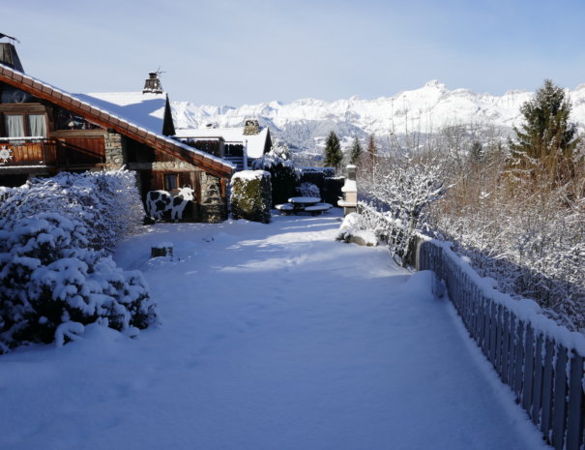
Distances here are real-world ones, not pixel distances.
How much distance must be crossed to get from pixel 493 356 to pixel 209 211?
1273 cm

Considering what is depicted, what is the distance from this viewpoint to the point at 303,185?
82.9 feet

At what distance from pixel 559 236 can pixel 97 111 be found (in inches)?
597

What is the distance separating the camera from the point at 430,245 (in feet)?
24.1

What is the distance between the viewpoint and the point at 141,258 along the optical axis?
1003 centimetres

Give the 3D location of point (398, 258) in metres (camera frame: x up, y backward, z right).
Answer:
(-0.81, -9.30, 2.55)

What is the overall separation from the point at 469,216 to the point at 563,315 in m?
4.42

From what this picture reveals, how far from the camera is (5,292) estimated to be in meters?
4.71

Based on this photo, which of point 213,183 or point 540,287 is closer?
point 540,287

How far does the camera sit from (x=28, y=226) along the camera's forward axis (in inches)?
196

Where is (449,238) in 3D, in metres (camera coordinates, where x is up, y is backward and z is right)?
(-0.35, -9.89, 3.99)

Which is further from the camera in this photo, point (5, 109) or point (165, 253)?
point (5, 109)

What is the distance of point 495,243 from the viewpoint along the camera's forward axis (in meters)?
8.69

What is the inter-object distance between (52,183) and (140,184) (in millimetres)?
6573

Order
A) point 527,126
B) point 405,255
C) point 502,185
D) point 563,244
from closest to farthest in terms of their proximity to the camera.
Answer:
1. point 563,244
2. point 405,255
3. point 502,185
4. point 527,126

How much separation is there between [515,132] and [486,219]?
13.5 m

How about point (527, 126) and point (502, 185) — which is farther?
point (527, 126)

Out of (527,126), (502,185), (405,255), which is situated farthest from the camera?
(527,126)

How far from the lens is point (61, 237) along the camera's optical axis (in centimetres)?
530

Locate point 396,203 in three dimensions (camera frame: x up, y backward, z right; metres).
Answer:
(0.55, -10.00, 2.69)

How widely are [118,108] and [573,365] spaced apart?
2080 cm

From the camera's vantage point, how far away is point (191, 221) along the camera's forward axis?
15789 millimetres

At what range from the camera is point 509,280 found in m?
7.37
